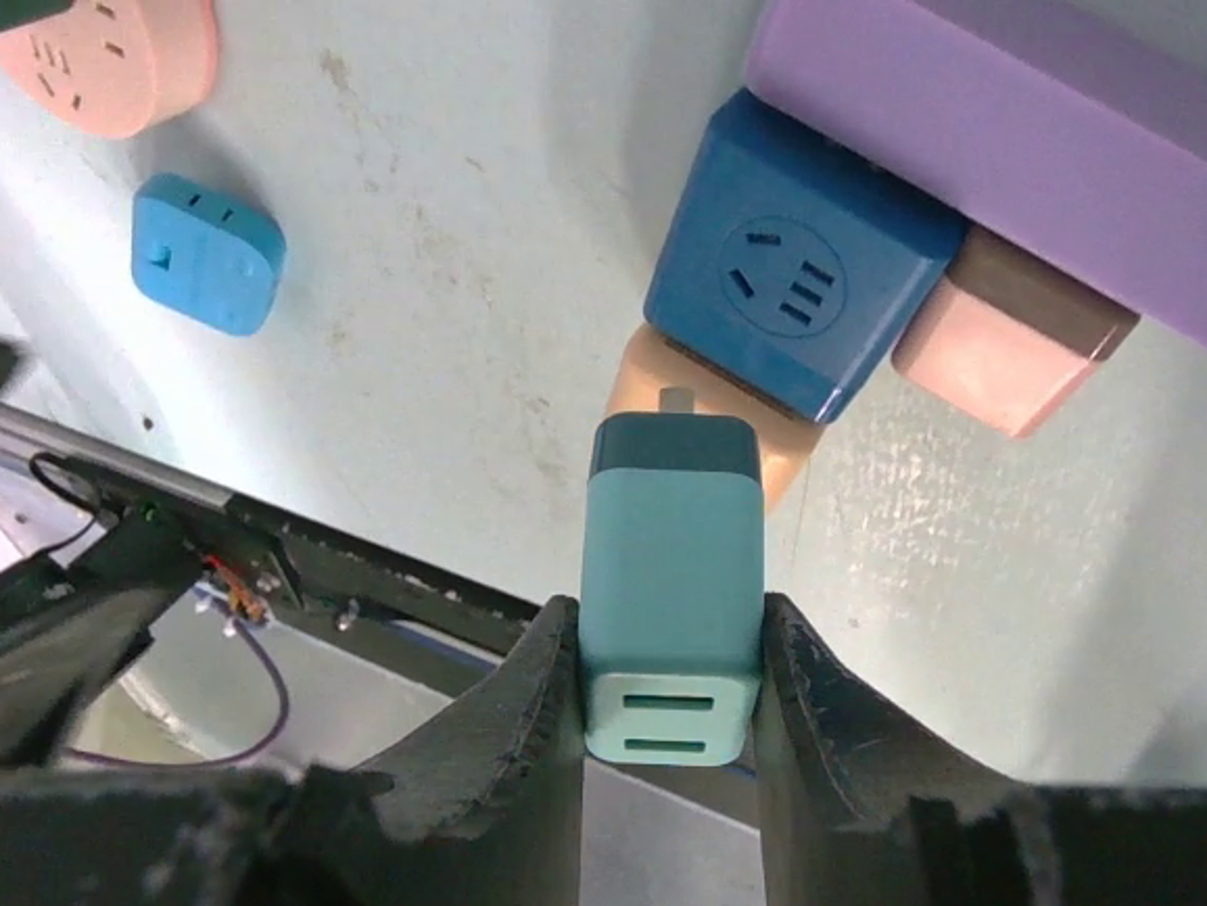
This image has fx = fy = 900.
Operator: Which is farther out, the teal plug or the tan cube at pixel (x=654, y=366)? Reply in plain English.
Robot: the tan cube
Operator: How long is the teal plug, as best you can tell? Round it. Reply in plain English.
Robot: About 5 cm, I think.
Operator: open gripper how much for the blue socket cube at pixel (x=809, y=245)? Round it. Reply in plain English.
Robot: It measures about 6 cm.
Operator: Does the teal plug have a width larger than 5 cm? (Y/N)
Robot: N
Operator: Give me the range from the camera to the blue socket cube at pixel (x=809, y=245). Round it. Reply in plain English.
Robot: About 20 cm.
